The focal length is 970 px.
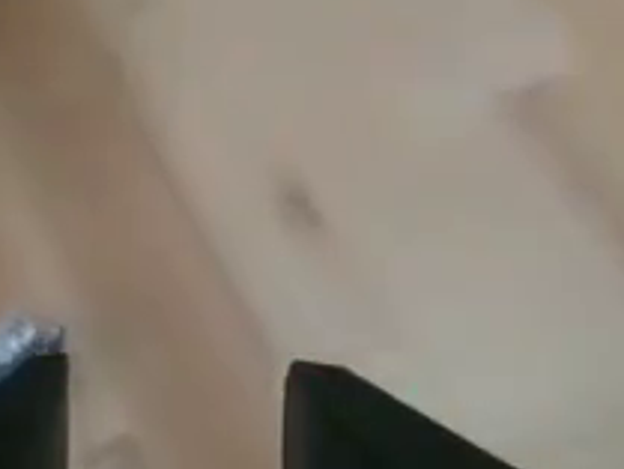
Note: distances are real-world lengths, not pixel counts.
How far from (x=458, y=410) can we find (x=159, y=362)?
0.211 ft

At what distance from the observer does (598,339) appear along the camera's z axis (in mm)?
220

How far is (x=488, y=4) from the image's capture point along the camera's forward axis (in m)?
0.251

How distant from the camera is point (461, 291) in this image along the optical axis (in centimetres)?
22.5

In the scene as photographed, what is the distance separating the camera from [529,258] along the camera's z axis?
227 mm

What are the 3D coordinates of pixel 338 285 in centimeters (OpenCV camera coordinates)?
(0.5, 1.1, 22.6)

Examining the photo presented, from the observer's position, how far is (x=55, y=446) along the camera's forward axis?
0.086 metres

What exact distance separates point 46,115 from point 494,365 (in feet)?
0.404

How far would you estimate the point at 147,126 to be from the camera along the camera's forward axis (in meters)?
0.243

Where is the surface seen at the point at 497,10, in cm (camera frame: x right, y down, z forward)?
(4.3, -5.4, 25.1)

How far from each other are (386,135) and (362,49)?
0.081 feet

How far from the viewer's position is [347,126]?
0.241 metres

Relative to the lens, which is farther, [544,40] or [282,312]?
[544,40]

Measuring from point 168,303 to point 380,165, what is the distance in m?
0.059

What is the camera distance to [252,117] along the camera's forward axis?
9.54 inches

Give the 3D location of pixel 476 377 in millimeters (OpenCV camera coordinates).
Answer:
(33, 30, 217)

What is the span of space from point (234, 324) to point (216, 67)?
0.068m

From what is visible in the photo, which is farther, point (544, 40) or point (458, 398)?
point (544, 40)

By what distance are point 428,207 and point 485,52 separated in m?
0.043

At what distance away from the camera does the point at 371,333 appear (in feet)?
0.727
